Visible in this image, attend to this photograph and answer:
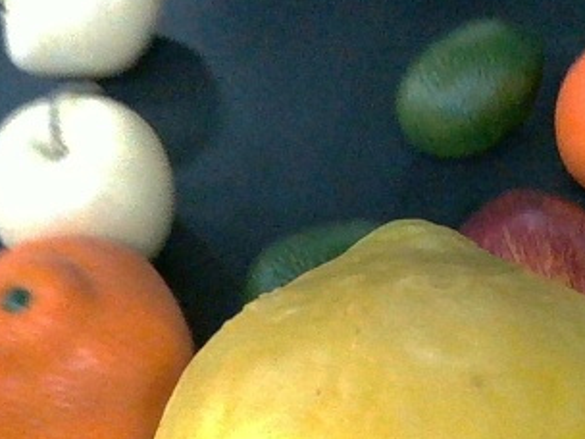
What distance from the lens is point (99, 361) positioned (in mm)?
267

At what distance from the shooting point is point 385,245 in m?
0.088

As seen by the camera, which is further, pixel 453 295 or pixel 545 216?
pixel 545 216

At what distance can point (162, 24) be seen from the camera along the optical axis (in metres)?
0.492

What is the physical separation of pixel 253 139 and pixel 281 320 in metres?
0.360

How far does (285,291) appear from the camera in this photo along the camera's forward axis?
7.8 centimetres

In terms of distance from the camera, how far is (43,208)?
0.332 meters

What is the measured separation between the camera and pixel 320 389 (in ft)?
0.209

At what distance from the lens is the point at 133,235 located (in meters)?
0.338

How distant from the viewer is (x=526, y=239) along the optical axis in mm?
290

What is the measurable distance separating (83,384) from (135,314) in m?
0.030

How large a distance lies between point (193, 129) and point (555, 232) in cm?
22.0

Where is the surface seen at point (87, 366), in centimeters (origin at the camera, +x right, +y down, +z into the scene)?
(-7.0, 5.1, 26.6)

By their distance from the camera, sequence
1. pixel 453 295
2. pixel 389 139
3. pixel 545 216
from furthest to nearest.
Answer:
pixel 389 139 → pixel 545 216 → pixel 453 295

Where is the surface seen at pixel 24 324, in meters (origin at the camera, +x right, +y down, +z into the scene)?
(-0.089, 0.035, 0.261)

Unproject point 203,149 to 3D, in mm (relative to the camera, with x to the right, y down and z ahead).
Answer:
(-48, -37, 426)

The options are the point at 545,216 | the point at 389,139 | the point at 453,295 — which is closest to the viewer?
the point at 453,295

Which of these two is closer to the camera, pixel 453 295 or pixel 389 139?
pixel 453 295

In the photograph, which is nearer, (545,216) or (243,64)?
(545,216)

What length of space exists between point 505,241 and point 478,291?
0.763 feet

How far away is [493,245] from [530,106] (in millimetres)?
129

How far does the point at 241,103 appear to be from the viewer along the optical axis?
446 mm

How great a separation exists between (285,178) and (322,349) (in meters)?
0.341
